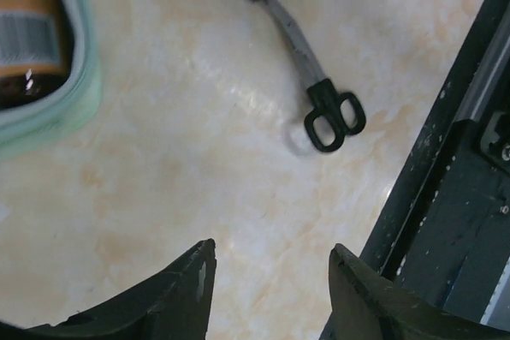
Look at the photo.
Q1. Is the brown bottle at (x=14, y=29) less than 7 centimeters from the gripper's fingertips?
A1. nope

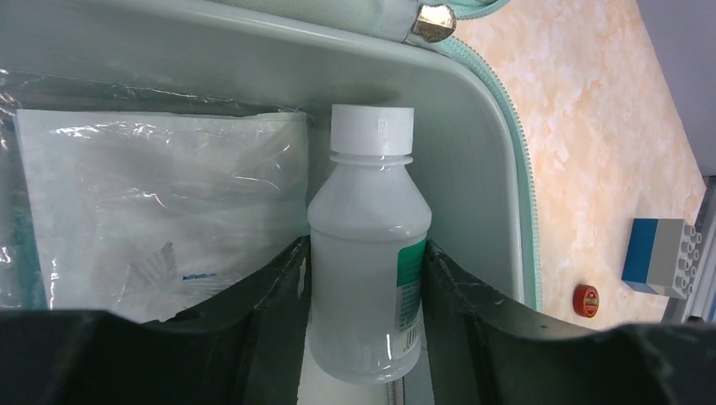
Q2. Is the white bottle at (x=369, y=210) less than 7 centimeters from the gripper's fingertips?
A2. yep

